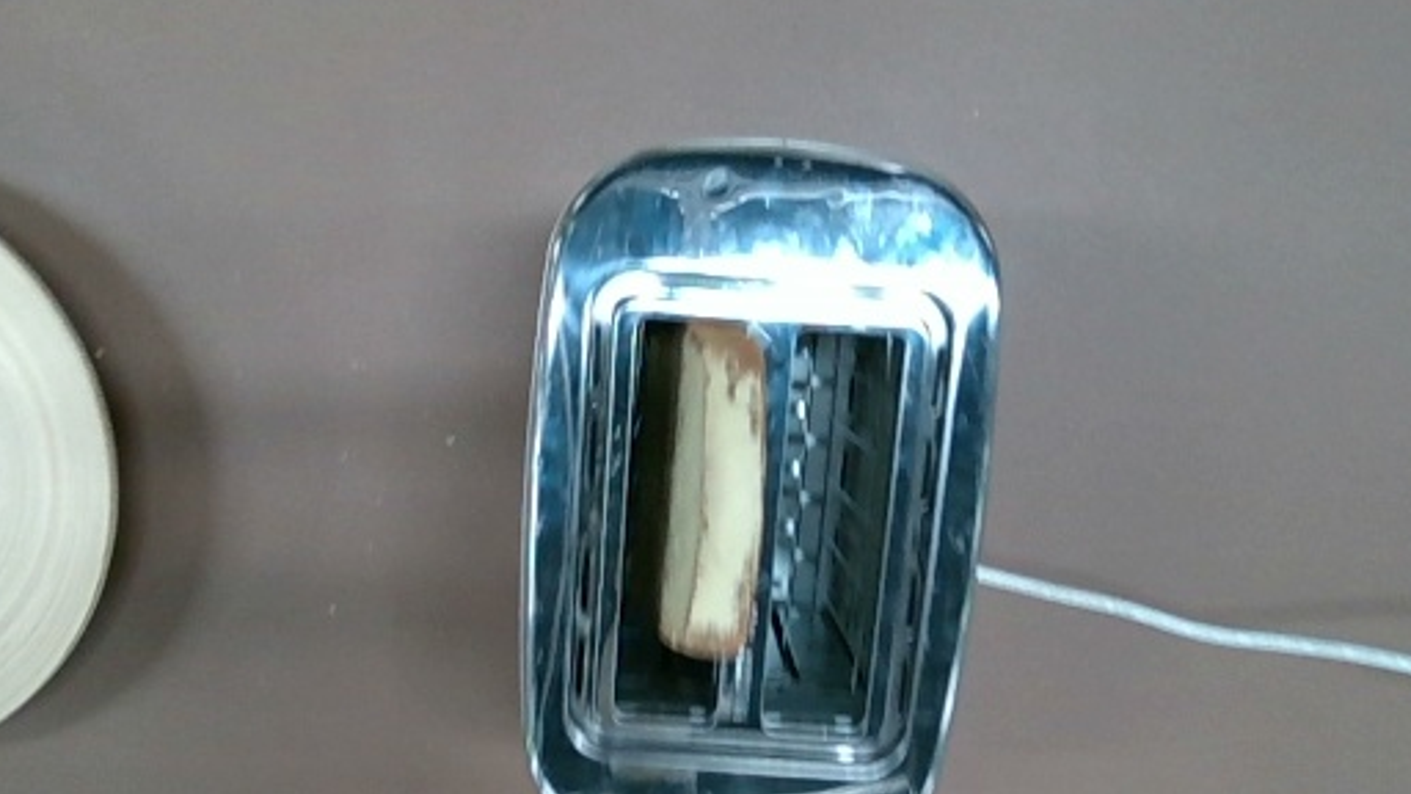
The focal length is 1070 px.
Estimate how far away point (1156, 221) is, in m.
0.509
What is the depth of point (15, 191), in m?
0.520
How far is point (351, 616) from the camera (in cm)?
55.6
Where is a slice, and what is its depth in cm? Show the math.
Position in the image: (706, 561)
Endpoints: (702, 658), (730, 322)
Size in pixels = sqrt((730 - 702)**2 + (658 - 322)**2) = 337 px
Real size ~ 11.1 cm
Distance from the camera = focal length * real size / size in pixels = 1070 * 11.1 / 337 = 35.2 cm
